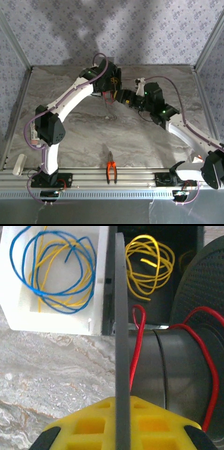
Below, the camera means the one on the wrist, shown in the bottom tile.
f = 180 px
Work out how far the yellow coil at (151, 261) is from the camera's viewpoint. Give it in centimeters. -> 28.2 centimeters
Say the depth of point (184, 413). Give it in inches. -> 4.2 inches
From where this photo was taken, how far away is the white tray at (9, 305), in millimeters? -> 223 millimeters
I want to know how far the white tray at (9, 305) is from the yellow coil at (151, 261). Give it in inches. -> 8.3 inches
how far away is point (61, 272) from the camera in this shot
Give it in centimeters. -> 28.6 centimeters
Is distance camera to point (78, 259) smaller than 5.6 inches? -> nope
